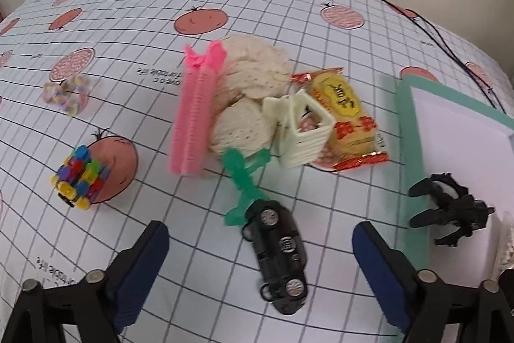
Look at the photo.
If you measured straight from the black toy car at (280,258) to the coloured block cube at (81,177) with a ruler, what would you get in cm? 15.0
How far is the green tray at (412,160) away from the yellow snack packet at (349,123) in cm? 6.6
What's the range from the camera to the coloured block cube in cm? 15.4
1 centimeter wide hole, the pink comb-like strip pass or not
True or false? False.
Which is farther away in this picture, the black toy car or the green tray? green tray
